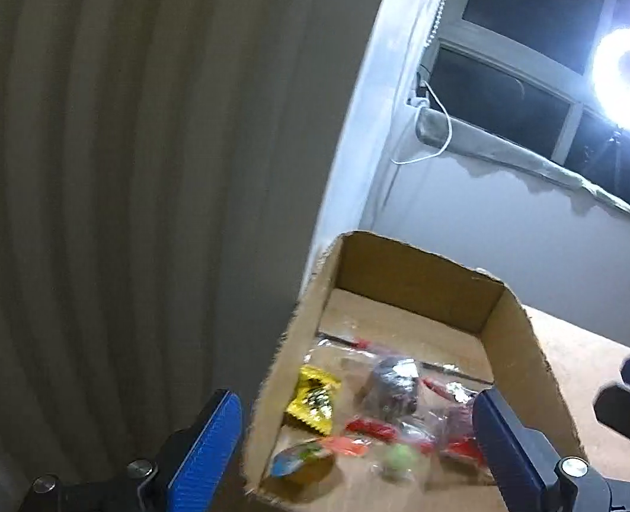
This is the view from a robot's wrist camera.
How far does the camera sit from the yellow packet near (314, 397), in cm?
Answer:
approximately 20.8 cm
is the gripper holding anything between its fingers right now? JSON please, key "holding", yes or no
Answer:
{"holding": "no"}
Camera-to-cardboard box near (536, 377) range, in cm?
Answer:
approximately 20.9 cm
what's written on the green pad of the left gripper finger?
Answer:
the pad is blue, no writing visible
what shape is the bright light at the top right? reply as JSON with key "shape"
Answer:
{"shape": "ring"}
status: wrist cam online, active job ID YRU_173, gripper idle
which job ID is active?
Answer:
YRU_173
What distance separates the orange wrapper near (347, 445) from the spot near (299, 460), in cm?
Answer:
approximately 4.0 cm
